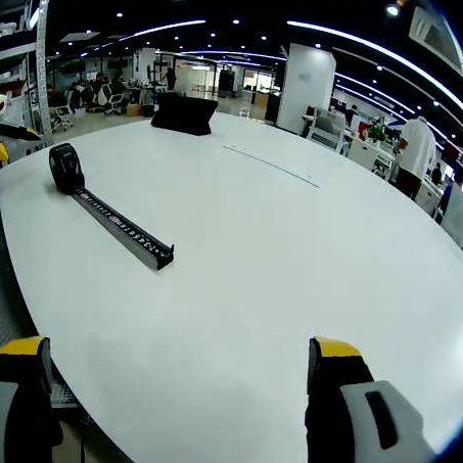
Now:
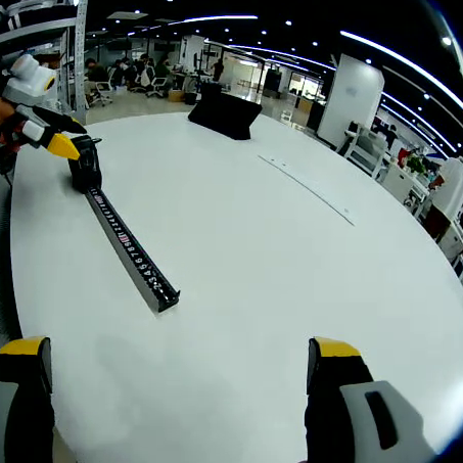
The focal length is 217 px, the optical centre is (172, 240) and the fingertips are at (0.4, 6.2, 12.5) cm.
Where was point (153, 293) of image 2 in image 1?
[150, 254]
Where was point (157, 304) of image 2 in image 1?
[156, 261]
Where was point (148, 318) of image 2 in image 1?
[147, 277]
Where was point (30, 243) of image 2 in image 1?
[26, 240]
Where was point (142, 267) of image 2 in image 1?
[136, 237]
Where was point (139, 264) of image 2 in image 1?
[133, 235]
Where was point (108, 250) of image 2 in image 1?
[102, 233]
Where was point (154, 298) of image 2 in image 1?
[152, 258]
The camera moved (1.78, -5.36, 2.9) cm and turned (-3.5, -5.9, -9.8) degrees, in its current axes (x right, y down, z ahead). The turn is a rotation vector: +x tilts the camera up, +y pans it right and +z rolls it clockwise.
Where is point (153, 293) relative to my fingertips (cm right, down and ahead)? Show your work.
In image 1: (150, 254)
Lens distortion: small
Corrected for the turn = (150, 254) rotated by (3.5, 5.9, 9.8) degrees = (171, 239)
Parallax in y = 239 - 293 = -54 px
Pixels from centre = 239 - 240 = -1 px
Depth = (focal length · move down - pixels from centre · move ahead) / parallax = (217 · (-5.36) - (-1) · 2.9) / (-54) = (-1163.12 - (-2.9)) / (-54) = -1160.22 / (-54) = 21.5 cm
Right of the camera = (x - centre x) · depth / focal length = (153 - 172) · 21.5 / 217 = -1.9 cm
Down from the camera = (y - centre y) · depth / focal length = (293 - 240) · 21.5 / 217 = 5.3 cm
Offset = (right, down, depth) - fingertips = (-1.9, 5.3, 21.5) - (0.4, 6.2, 12.5) = (-2.3, -0.9, 9.0) cm
Between the fingers? no
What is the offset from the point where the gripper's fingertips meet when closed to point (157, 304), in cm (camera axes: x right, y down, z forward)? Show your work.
In image 1: (156, 261)
Lens distortion: small
Corrected for the turn = (156, 261) rotated by (3.5, 5.9, 9.8) degrees = (176, 247)
Parallax in y = 247 - 304 = -57 px
Pixels from centre = 247 - 240 = 7 px
Depth = (focal length · move down - pixels from centre · move ahead) / parallax = (217 · (-5.36) - 7 · 2.9) / (-57) = (-1163.12 - 20.3) / (-57) = -1183.42 / (-57) = 20.8 cm
Right of the camera ≈ -1.4 cm
Down from the camera ≈ 6.3 cm
Offset = (right, down, depth) - fingertips = (-1.4, 6.3, 20.8) - (0.4, 6.2, 12.5) = (-1.8, 0.1, 8.3) cm
Between the fingers? no
